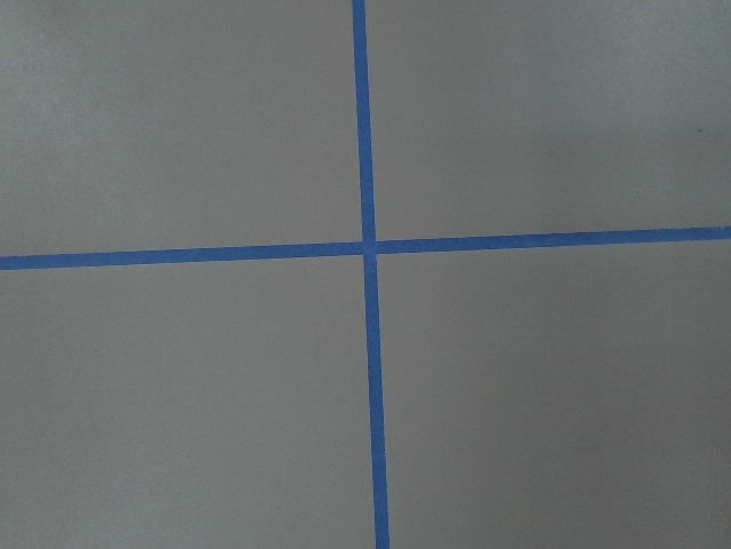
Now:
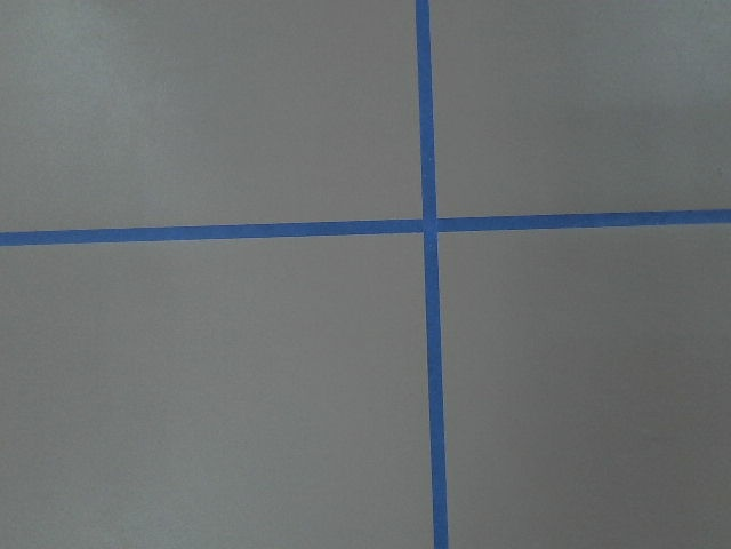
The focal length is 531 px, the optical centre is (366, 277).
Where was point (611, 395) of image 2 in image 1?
[543, 407]
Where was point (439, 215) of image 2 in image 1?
[378, 238]
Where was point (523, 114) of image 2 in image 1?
[456, 142]
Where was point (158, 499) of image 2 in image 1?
[103, 522]
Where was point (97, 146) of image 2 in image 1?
[41, 173]
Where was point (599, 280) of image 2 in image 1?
[529, 298]
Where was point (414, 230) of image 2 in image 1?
[354, 252]
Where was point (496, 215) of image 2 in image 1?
[432, 237]
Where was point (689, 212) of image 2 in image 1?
[611, 233]
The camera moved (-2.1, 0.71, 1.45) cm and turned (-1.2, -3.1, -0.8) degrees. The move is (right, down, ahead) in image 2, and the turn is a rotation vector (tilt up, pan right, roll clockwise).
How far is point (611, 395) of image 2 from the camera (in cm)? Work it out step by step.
In image 1: (543, 407)
Lens distortion: small
Without the rotation = (543, 407) rotated by (1.2, 3.1, 0.8) degrees = (573, 400)
Parallax in x = 573 - 611 = -38 px
Pixels from centre = 573 - 366 = 207 px
Depth = (focal length * move right - pixels from centre * move ahead) / parallax = (531 * (-2.1) - 207 * 1.45) / (-38) = (-1115.1 - 300.15) / (-38) = -1415.25 / (-38) = 37.2 cm
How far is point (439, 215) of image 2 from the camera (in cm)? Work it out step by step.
In image 1: (378, 238)
Lens distortion: small
Without the rotation = (378, 238) rotated by (1.2, 3.1, 0.8) degrees = (407, 227)
Parallax in x = 407 - 439 = -32 px
Pixels from centre = 407 - 366 = 41 px
Depth = (focal length * move right - pixels from centre * move ahead) / parallax = (531 * (-2.1) - 41 * 1.45) / (-32) = (-1115.1 - 59.45) / (-32) = -1174.55 / (-32) = 36.7 cm
